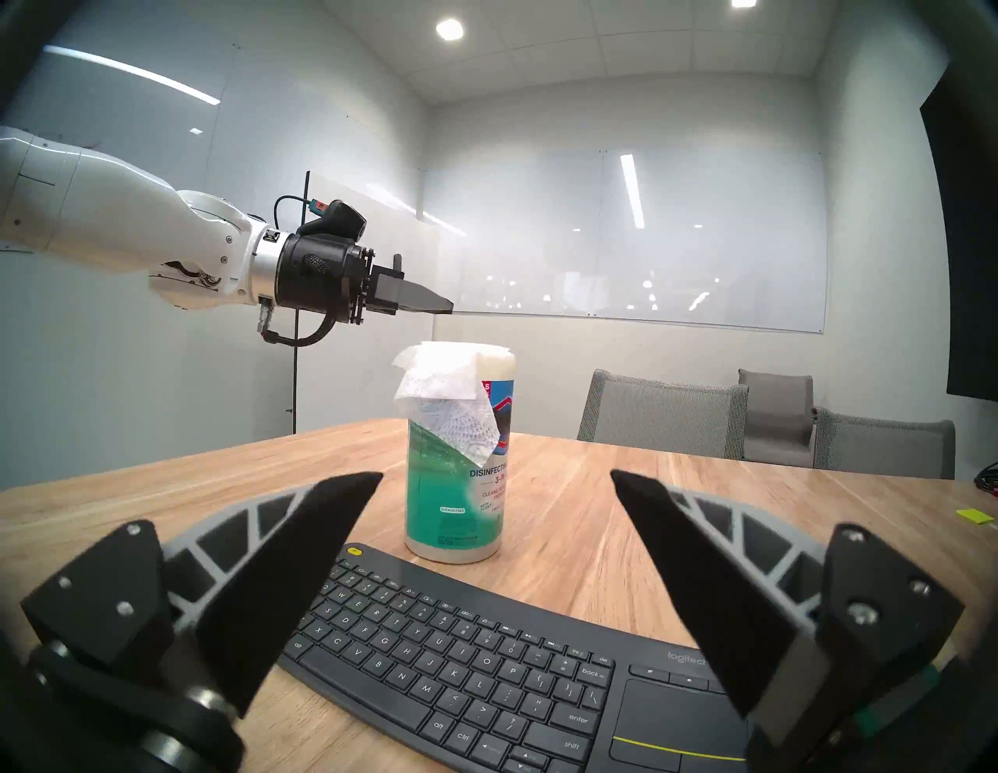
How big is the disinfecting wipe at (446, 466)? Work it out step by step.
Real size ≈ 21.4 cm
Endpoints: (439, 560), (456, 342)
Size in pixels = sqrt((456 - 439)^2 + (560 - 342)^2) = 219 px
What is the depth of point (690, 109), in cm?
231.2
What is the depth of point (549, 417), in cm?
279.7
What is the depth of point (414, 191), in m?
3.071
